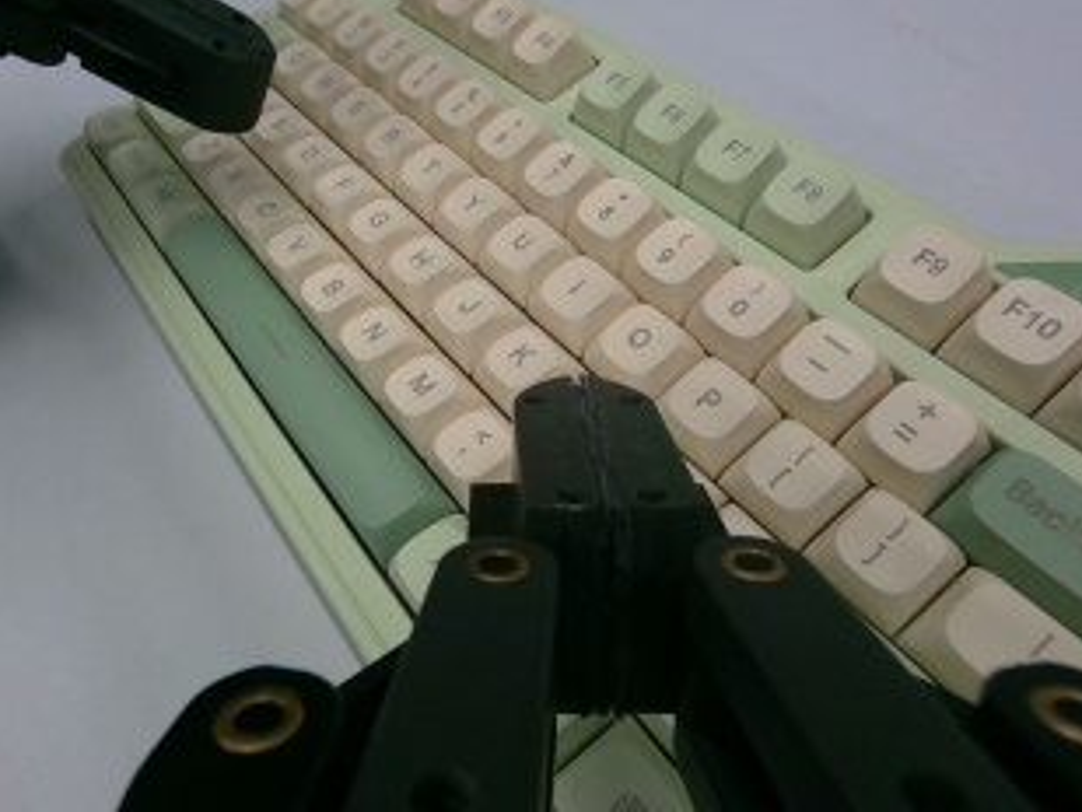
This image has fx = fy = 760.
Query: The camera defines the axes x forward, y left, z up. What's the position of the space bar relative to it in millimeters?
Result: (146, 25, -18)
